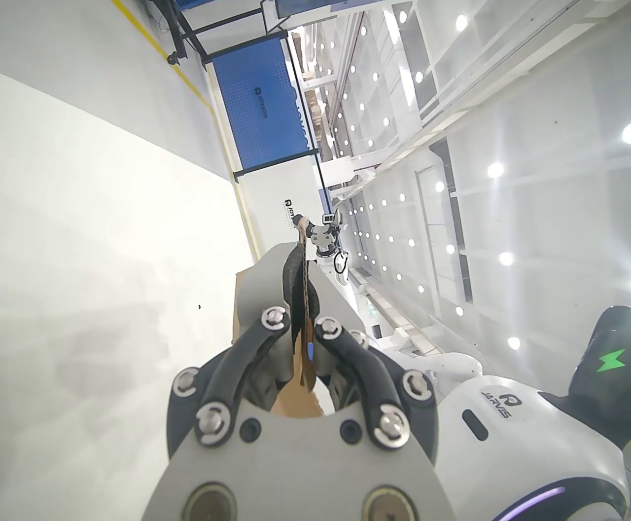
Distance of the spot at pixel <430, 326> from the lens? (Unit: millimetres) 5893
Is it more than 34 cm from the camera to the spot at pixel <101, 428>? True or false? false
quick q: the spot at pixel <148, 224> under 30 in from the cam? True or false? true
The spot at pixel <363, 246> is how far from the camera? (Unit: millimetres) 7727
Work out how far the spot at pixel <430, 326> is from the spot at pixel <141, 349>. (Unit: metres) 6.771
